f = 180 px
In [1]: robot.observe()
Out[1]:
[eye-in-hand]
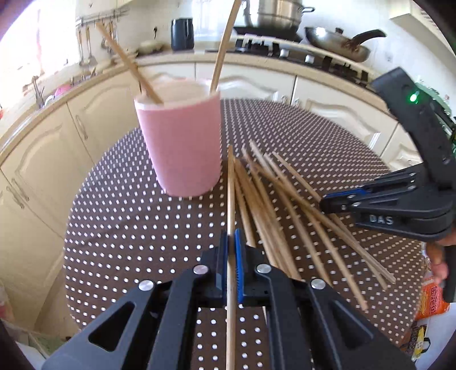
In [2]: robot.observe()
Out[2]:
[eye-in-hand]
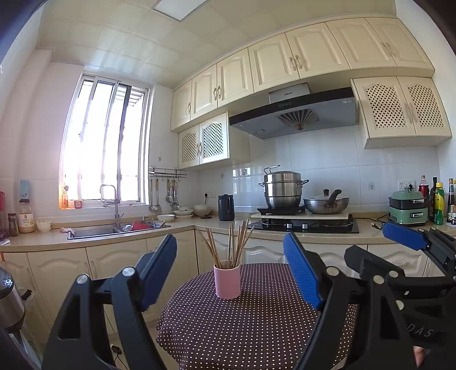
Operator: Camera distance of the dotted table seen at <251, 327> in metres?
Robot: 0.332
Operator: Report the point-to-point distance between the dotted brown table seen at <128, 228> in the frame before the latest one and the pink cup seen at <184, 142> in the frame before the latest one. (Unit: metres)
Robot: 0.112
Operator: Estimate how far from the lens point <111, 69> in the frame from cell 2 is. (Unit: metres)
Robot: 1.217
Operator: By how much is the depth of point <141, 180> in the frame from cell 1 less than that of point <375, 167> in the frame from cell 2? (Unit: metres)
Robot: 0.784
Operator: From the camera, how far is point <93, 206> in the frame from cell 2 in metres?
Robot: 1.225
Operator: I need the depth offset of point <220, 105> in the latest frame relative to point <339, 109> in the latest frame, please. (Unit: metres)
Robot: 0.520
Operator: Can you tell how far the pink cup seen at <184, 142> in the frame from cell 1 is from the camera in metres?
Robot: 0.144
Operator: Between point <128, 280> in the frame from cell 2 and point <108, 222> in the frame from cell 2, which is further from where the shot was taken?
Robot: point <108, 222> in the frame from cell 2
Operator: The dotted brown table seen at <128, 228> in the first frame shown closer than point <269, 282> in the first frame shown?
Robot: nope
